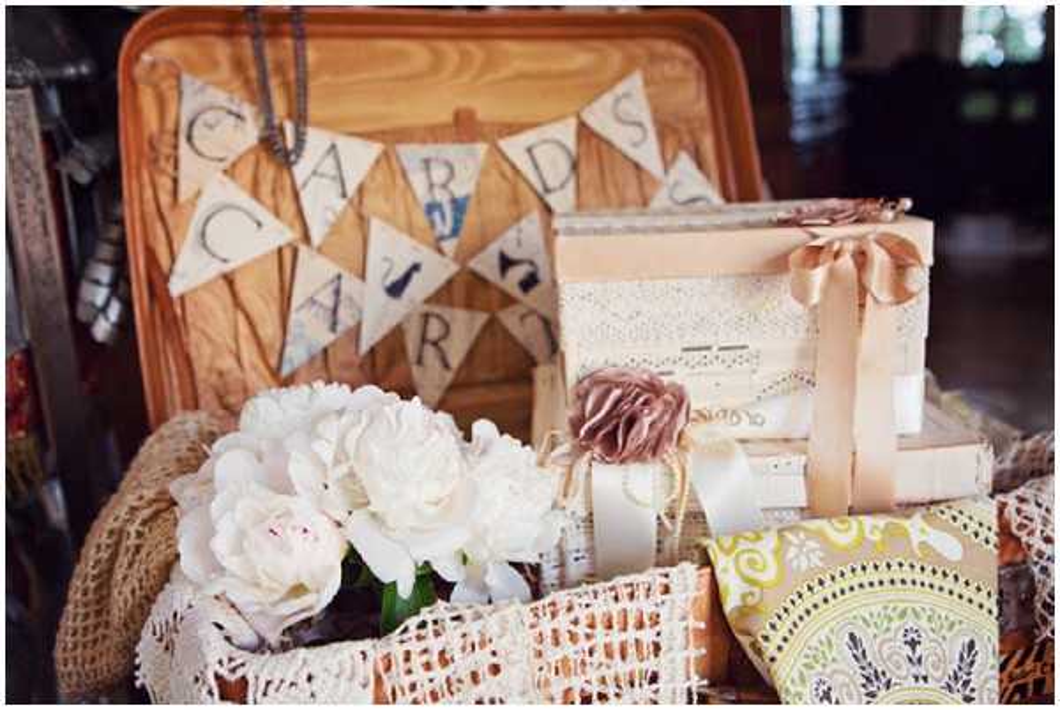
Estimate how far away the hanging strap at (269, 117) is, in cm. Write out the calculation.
Endpoints: (259, 7), (275, 156)
Real size ≈ 16.5 cm
Size in the image = √((275 - 259)² + (156 - 7)²) = 150 px
Focal length ≈ 1090 px
Distance = focal length × real size / size in the image = 1090 × 16.5 / 150 = 119.9 cm
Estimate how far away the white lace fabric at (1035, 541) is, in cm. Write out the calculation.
Endpoints: (1041, 477), (1040, 636)
Real size ≈ 12.2 cm
Size in the image = √((1041 - 1040)² + (636 - 477)²) = 159 px
Distance = focal length × real size / size in the image = 1090 × 12.2 / 159 = 83.6 cm
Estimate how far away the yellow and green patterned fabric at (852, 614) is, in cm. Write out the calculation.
Endpoints: (719, 599), (997, 599)
Real size ≈ 19.7 cm
Size in the image = 997 - 719 = 278 px
Distance = focal length × real size / size in the image = 1090 × 19.7 / 278 = 77.2 cm
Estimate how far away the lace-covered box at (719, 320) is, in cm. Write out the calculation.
Endpoints: (559, 320), (927, 320)
Real size ≈ 29.0 cm
Size in the image = 927 - 559 = 368 px
Distance = focal length × real size / size in the image = 1090 × 29.0 / 368 = 85.9 cm
